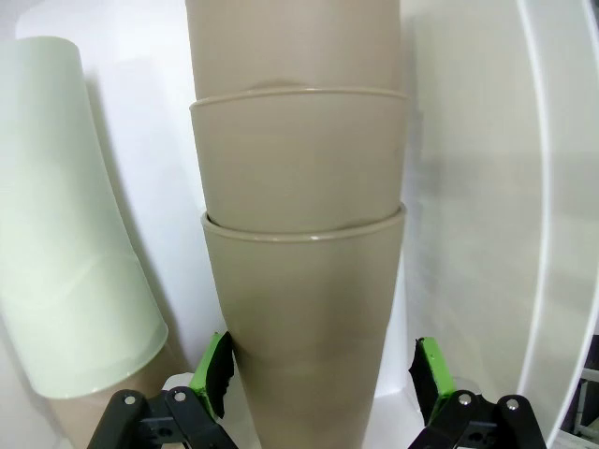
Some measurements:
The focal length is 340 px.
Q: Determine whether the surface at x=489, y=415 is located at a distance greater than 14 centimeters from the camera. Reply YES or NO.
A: NO
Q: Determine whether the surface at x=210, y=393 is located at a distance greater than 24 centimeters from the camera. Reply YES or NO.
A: NO
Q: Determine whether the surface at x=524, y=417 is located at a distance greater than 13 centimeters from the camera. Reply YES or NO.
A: NO
